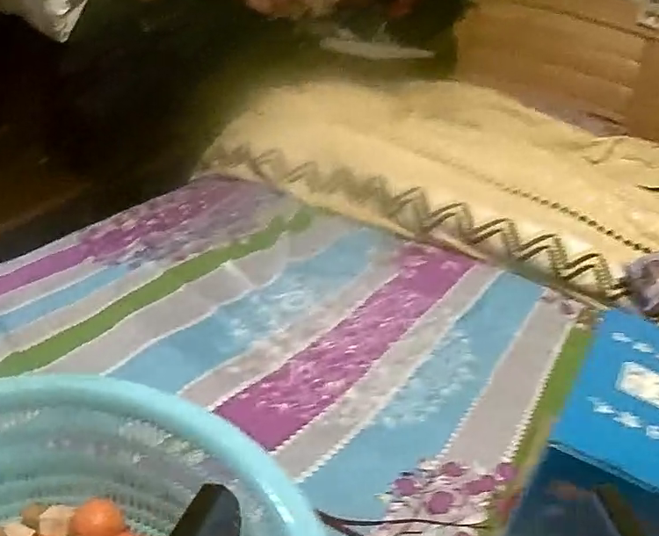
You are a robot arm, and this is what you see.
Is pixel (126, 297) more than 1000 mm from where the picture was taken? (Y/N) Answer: N
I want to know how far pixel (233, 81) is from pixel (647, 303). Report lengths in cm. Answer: ~112 cm
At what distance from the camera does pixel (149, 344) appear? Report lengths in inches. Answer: Roughly 21 in from the viewpoint.
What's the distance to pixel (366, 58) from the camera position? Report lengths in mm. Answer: It's about 1556 mm away.
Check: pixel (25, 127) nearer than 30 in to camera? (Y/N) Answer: N
